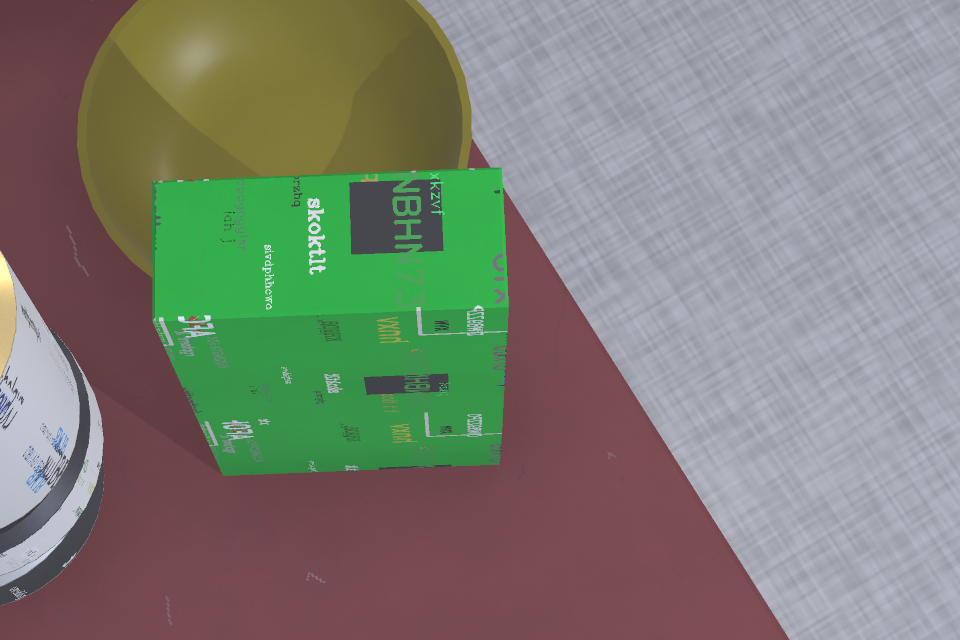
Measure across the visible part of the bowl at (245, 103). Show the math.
Real size ≈ 12.7 cm
Edges: (79, 160), (445, 35)
Apparent size = √((445 - 79)² + (160 - 35)²) = 387 px
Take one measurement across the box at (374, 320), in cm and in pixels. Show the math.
Real size ≈ 9.1 cm
Edges: (156, 329), (507, 315)
Apparent size = √((507 - 156)² + (329 - 315)²) = 351 px
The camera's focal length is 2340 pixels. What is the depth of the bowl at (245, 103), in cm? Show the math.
Depth = focal length × real size / apparent size = 2340 × 12.7 / 387 = 76.8 cm
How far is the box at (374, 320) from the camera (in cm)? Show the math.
Depth = focal length × real size / apparent size = 2340 × 9.1 / 351 = 60.7 cm
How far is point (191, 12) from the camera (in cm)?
79.1
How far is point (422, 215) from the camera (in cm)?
60.4
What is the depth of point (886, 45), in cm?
182.7
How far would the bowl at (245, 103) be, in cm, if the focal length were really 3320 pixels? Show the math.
Depth = focal length × real size / apparent size = 3320 × 12.7 / 387 = 109.0 cm
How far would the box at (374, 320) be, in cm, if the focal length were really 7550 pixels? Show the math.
Depth = focal length × real size / apparent size = 7550 × 9.1 / 351 = 195.7 cm
